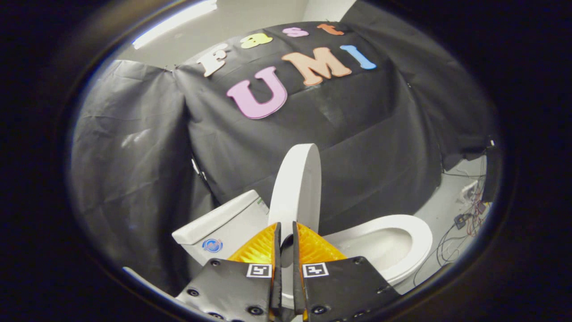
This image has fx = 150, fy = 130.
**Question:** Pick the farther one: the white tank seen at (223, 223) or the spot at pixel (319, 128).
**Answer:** the spot at pixel (319, 128)

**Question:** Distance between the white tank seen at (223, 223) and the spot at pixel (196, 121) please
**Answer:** The distance is about 748 mm.

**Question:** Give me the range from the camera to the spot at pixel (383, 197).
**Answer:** Approximately 656 mm.

